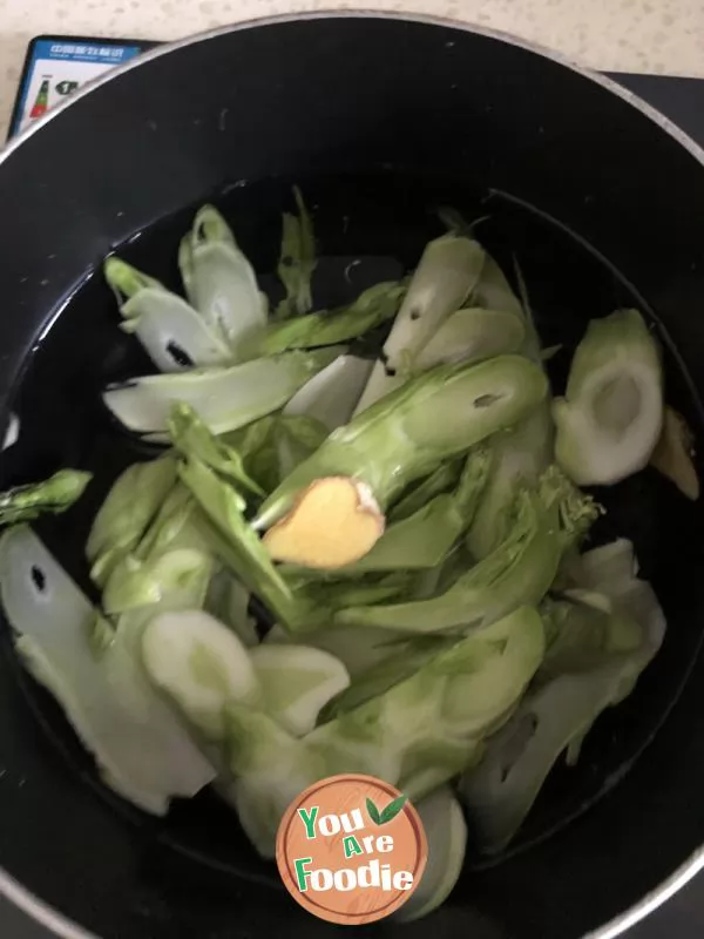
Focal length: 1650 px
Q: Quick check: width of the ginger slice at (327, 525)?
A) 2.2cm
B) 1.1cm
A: A
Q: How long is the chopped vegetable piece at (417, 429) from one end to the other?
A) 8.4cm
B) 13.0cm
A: A
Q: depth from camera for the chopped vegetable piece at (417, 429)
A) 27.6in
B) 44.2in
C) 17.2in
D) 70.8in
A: C
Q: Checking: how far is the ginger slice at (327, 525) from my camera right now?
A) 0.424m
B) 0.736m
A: A
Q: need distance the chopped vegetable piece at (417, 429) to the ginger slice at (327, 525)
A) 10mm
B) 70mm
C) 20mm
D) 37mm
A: D
